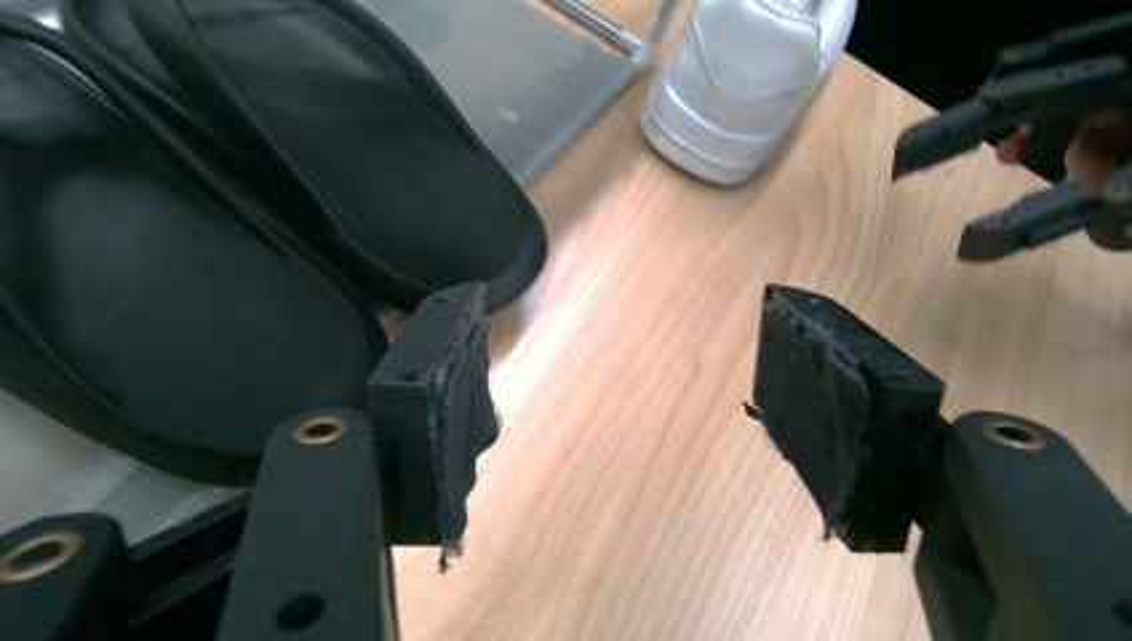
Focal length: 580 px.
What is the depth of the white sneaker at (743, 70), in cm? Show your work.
Physical span ≈ 7.5 cm
Edge pixels: (685, 38), (804, 104)
Span in pixels = √((804 − 685)² + (104 − 38)²) = 136 px
Depth = focal length × physical span ÷ span in pixels = 580 × 7.5 ÷ 136 = 32.0 cm
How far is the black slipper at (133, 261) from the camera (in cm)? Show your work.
Physical span ≈ 10.0 cm
Edge pixels: (16, 393), (212, 174)
Span in pixels = √((212 − 16)² + (393 − 174)²) = 294 px
Depth = focal length × physical span ÷ span in pixels = 580 × 10.0 ÷ 294 = 19.7 cm
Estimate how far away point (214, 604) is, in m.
0.06
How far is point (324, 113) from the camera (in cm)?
26.8
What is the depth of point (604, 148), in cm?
35.0
